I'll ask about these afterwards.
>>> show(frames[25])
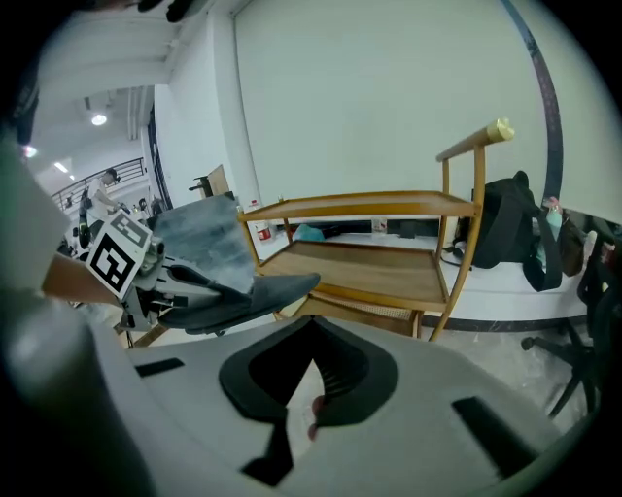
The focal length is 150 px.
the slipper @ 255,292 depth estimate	23.1 cm.
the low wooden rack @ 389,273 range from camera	41.1 cm.
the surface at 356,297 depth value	35.3 cm.
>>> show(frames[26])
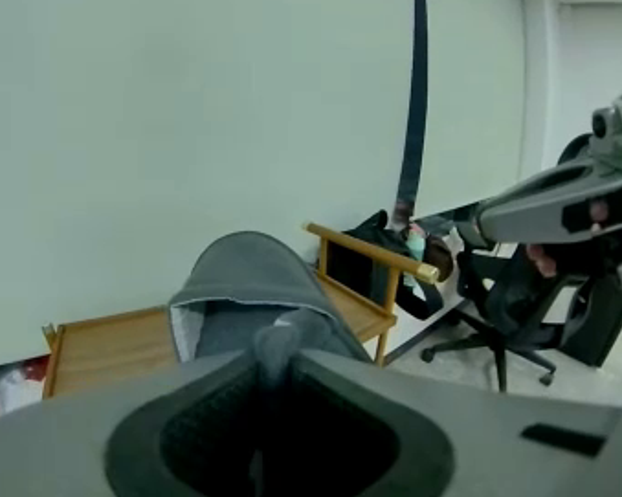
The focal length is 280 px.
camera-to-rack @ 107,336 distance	45.6 cm.
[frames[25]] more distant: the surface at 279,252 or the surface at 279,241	The surface at 279,241.
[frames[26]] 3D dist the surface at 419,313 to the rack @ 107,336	99.5 cm.
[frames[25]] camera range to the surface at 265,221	96.1 cm.
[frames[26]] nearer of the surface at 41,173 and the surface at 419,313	The surface at 41,173.
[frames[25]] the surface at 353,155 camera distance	62.4 cm.
